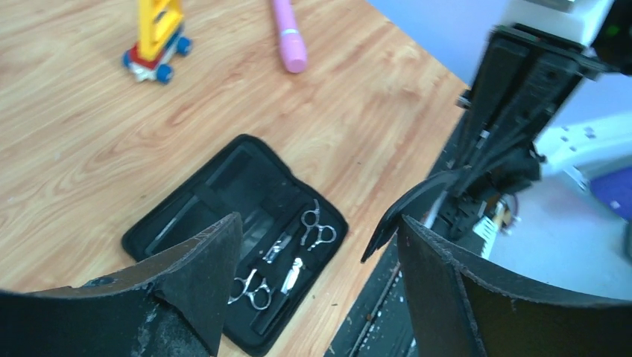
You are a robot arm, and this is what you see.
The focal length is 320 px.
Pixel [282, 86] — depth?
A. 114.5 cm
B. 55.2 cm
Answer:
B
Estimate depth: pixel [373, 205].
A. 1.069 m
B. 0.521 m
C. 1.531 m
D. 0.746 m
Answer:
B
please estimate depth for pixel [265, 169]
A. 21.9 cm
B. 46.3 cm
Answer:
B
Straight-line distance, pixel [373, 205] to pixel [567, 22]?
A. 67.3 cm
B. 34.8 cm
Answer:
B
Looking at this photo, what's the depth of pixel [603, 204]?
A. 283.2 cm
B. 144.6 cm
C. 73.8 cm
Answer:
C
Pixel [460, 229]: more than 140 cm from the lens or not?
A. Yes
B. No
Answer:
B
